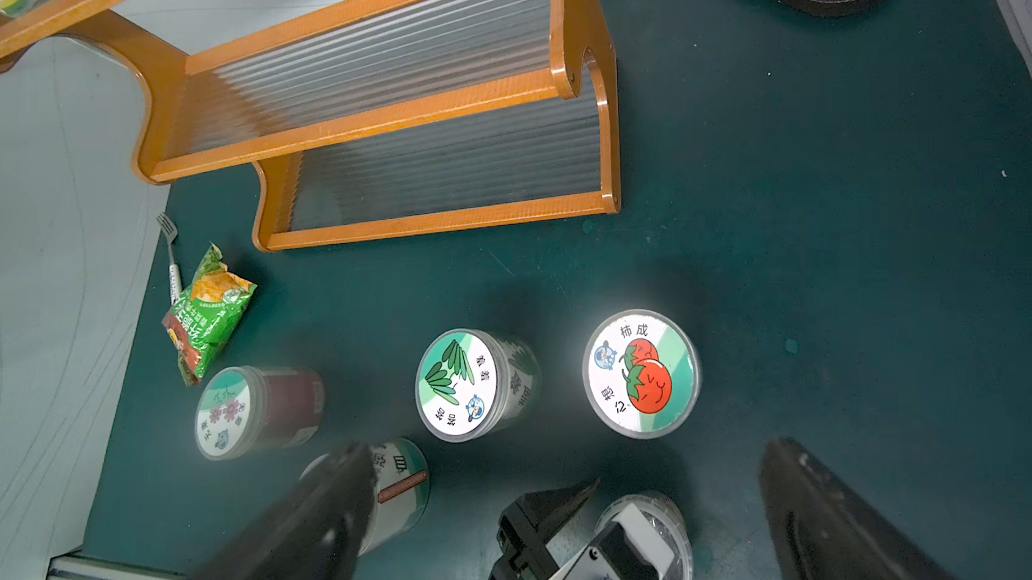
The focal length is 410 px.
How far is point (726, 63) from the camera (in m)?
0.43
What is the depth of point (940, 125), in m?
0.35
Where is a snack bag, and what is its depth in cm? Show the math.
Location: (201, 319)
Edge pixels: (178, 300), (231, 333)
Size in the image = √((231 − 178)² + (333 − 300)²) = 62 px
Physical size ≈ 8.7 cm
Depth = focal length × physical size / size in the image = 410 × 8.7 / 62 = 57.5 cm
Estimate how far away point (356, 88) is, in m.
0.39
